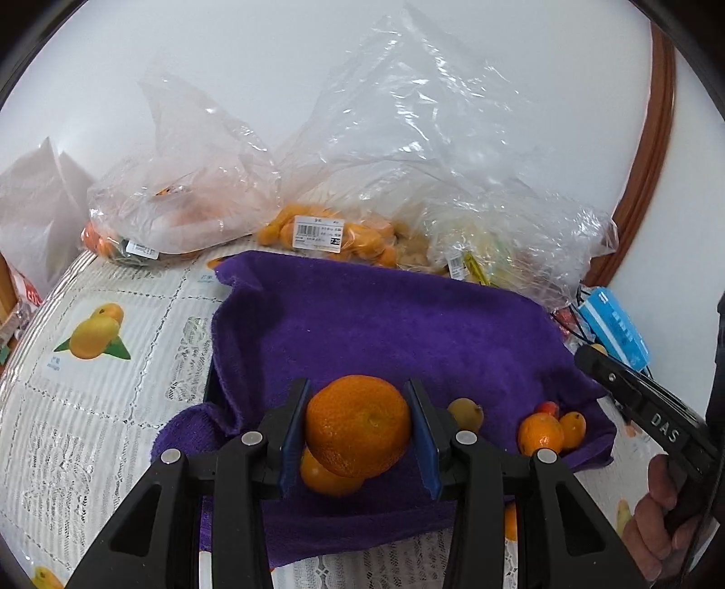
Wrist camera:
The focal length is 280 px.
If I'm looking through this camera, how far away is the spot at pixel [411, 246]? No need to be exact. About 30 cm.
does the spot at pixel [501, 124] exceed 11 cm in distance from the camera yes
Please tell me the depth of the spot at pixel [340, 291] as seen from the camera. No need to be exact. I'd estimate 25 cm.
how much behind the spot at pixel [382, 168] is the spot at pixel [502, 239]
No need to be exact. 4 cm farther.
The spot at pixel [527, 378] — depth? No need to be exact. 24 cm.
